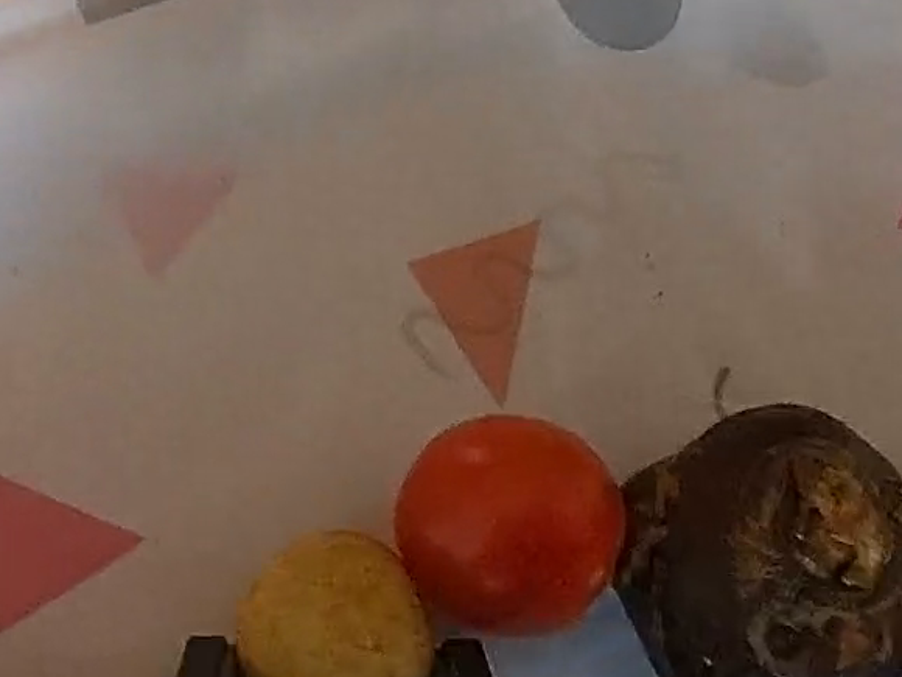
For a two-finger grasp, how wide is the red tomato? 3.0 cm
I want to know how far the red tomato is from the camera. 11.6 cm
